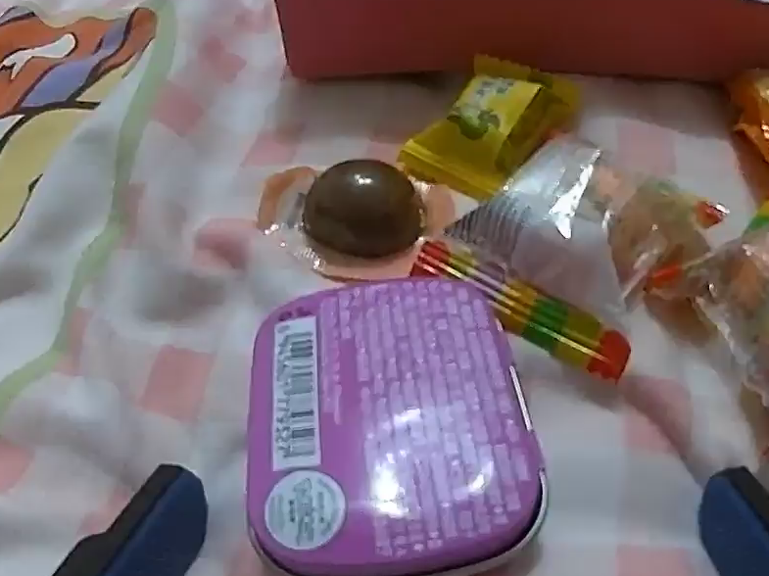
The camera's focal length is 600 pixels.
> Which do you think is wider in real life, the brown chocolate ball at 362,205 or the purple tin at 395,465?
purple tin
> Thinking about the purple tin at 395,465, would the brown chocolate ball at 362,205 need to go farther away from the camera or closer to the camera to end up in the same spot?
closer
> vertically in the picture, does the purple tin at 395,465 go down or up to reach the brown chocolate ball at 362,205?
up
